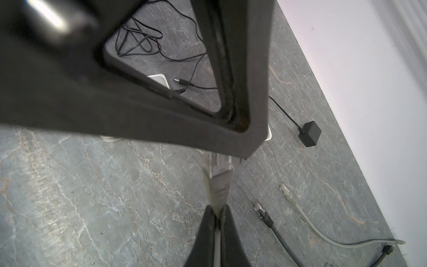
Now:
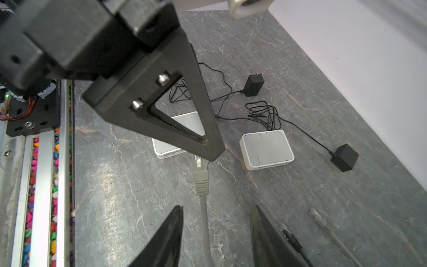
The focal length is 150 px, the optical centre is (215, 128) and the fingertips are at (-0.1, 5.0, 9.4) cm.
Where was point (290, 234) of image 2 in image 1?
[263, 213]
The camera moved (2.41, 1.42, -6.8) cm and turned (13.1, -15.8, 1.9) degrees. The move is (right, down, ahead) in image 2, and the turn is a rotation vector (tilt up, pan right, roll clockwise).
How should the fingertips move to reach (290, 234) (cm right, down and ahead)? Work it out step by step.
Match in image 1: (263, 213)
Lens distortion: small
With the camera's turn undone = (263, 213) rotated by (-13.1, 15.8, -1.9) degrees = (336, 284)
Parallax in y = 284 - 234 = 50 px
Pixels from centre = 284 - 128 = 156 px
Depth = (focal length * move down - pixels from centre * move ahead) / parallax = (150 * 1.42 - 156 * (-6.8)) / 50 = (213 - (-1060.8)) / 50 = 1273.8 / 50 = 25.5 cm
Right of the camera ~ 12.6 cm
Down from the camera ~ 17.0 cm
From the fingertips = (right, down, depth) - fingertips = (12.6, 17.0, 25.5) - (-0.1, 5.0, 9.4) = (12.7, 12.0, 16.1) cm
Would closing now pinch that exact spot? no
